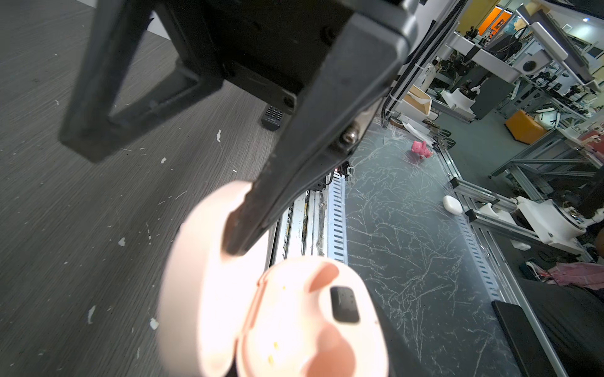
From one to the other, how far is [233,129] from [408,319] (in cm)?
47.3

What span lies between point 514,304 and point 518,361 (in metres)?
0.109

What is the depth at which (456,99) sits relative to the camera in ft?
3.540

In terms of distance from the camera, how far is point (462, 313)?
0.393 meters

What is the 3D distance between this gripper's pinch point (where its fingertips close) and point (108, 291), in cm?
27.7

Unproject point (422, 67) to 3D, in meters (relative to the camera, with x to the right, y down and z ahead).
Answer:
(0.344, -0.320, 0.644)

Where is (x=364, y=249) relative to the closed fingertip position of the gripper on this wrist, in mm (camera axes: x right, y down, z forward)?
(103, 72, 302)

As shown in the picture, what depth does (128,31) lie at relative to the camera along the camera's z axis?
0.242 ft

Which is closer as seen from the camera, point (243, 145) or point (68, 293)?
point (68, 293)

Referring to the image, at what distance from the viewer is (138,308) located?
23.9cm

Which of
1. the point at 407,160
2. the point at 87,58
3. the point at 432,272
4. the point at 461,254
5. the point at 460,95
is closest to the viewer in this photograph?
the point at 87,58

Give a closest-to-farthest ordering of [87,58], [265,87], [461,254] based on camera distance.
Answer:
[87,58]
[265,87]
[461,254]

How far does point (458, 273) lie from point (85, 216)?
0.646 m

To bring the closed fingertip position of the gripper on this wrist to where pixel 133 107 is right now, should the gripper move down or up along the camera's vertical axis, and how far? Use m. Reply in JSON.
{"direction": "up", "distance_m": 0.080}

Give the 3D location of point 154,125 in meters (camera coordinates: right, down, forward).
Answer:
(-0.073, -0.024, 0.099)

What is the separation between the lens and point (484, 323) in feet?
1.305

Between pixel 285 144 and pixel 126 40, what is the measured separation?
6.9 centimetres

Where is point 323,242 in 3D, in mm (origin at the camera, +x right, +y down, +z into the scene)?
(24, 104, 373)

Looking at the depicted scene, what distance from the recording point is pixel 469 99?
3.519ft

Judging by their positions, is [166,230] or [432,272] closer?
[166,230]

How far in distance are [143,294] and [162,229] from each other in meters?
0.078

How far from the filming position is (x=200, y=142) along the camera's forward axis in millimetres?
410

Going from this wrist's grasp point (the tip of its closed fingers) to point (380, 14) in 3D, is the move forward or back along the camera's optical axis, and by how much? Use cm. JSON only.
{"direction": "back", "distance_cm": 3.5}

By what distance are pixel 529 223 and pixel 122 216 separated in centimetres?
103.5

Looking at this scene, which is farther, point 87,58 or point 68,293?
point 68,293

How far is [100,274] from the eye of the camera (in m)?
0.244

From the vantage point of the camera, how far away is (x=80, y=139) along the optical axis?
2.98 inches
